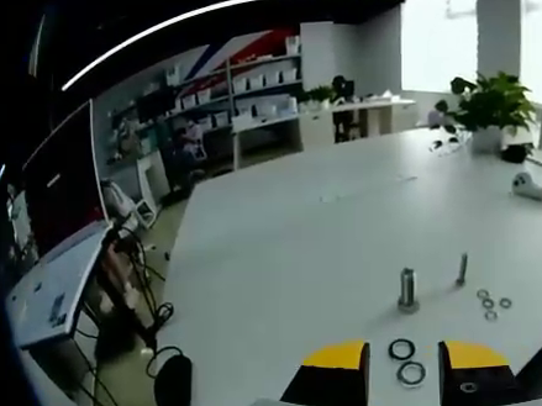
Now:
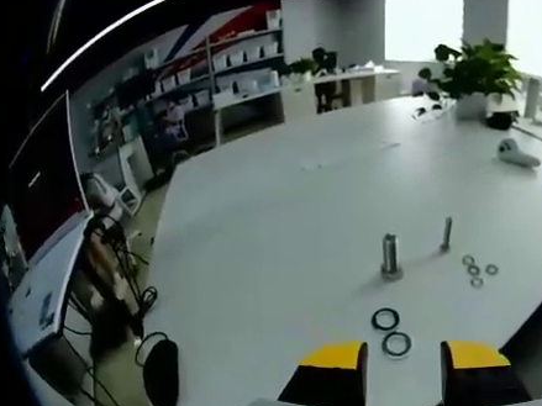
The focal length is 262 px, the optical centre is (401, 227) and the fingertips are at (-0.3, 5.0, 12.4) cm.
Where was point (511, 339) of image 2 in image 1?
[523, 369]
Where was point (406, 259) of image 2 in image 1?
[423, 293]
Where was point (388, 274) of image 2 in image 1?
[404, 307]
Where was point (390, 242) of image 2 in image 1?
[408, 276]
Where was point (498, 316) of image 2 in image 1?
[510, 347]
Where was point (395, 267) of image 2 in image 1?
[412, 300]
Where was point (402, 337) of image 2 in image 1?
[417, 366]
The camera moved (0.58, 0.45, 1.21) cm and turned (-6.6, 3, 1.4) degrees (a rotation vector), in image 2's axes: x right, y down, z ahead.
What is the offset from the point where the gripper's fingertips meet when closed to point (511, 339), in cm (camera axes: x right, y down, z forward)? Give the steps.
Match in image 1: (523, 369)
Lens distortion: too large to triangulate
Depth by eye: about 28.1 cm
Right of the camera: about 13.6 cm
Down from the camera: about 13.8 cm
Offset = (right, down, depth) - fingertips = (13.6, 13.8, 28.1) - (-0.3, 5.0, 12.4) = (13.9, 8.8, 15.7) cm
Would closing now pinch that exact spot? no
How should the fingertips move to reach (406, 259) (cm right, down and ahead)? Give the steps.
Match in image 1: (423, 293)
Lens distortion: small
Without the rotation = (423, 293) rotated by (6.6, -3, -1.4) degrees = (410, 261)
Disparity in x = 410 - 406 = 4 px, too small to triangulate
Depth by eye: about 39.3 cm
Right of the camera: about 0.9 cm
Down from the camera: about 4.9 cm
Offset = (right, down, depth) - fingertips = (0.9, 4.9, 39.3) - (-0.3, 5.0, 12.4) = (1.2, -0.1, 26.9) cm
Would closing now pinch that exact spot? no
